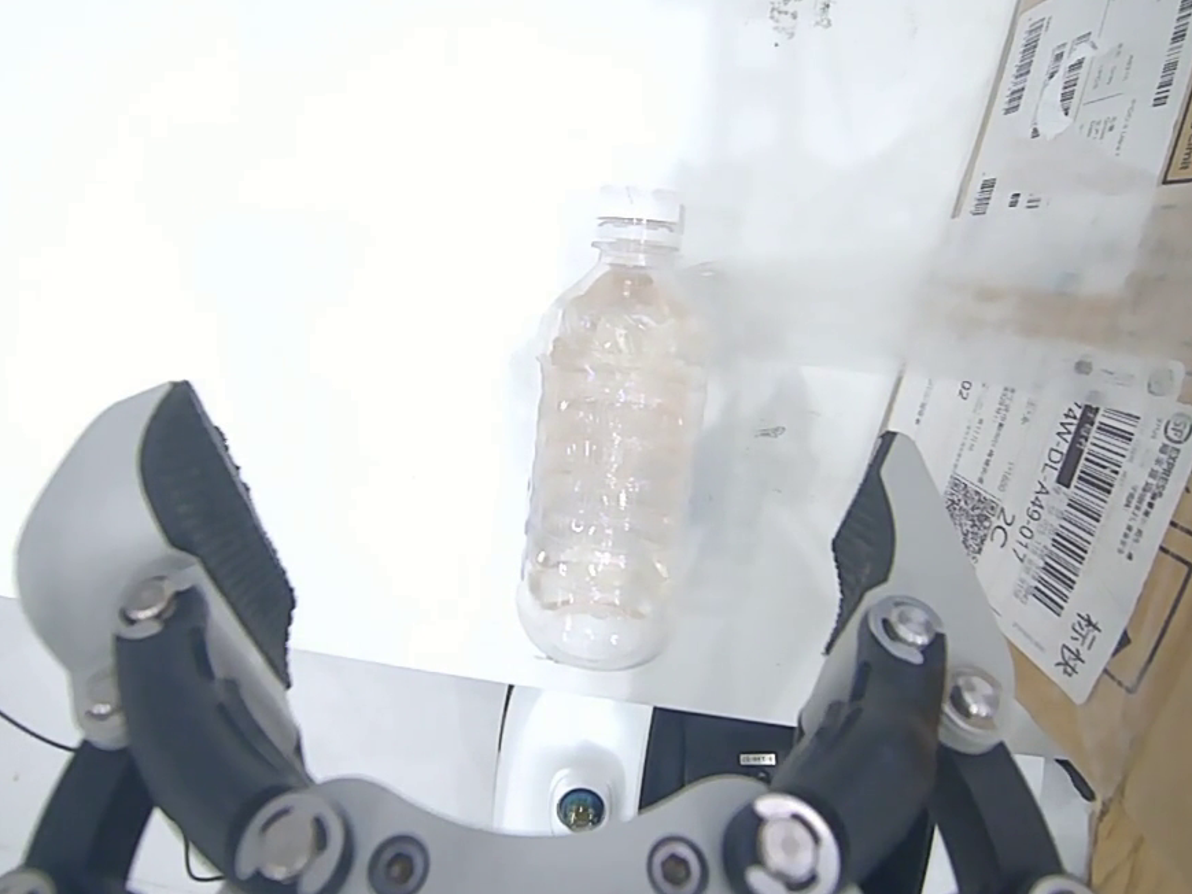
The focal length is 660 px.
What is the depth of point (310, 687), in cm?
105.8
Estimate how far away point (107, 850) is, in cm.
7.3
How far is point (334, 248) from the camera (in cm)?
27.9
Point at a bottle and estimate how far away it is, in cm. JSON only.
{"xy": [619, 413], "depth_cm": 22.8}
